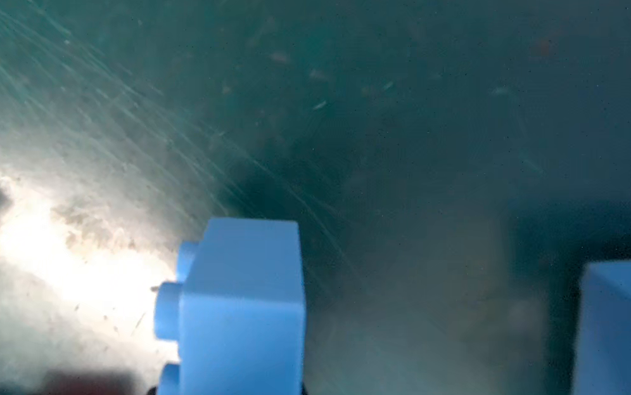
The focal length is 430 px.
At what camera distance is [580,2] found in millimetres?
102

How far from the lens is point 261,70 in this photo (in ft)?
0.314

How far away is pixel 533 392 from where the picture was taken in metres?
0.131

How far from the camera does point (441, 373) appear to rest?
126mm

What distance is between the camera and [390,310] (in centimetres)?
11.9

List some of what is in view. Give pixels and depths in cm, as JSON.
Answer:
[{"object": "light blue brick", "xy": [237, 340], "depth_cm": 6.7}, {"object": "green mat", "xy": [386, 45], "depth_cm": 9.9}]

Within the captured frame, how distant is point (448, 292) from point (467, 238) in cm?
1.4

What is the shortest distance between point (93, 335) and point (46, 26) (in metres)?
0.078

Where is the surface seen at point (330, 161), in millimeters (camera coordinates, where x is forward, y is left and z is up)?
(105, -2, 8)

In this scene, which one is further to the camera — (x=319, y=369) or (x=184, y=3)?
(x=319, y=369)

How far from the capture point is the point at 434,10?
0.098 metres

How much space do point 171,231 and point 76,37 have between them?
1.94 inches

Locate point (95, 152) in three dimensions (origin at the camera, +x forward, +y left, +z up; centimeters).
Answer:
(9.5, 5.4, 1.0)

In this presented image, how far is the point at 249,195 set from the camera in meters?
0.105

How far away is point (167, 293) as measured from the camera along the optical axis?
0.239 ft

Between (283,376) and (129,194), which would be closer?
(283,376)

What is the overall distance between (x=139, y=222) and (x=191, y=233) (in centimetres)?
1.4

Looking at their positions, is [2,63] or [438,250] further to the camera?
[438,250]
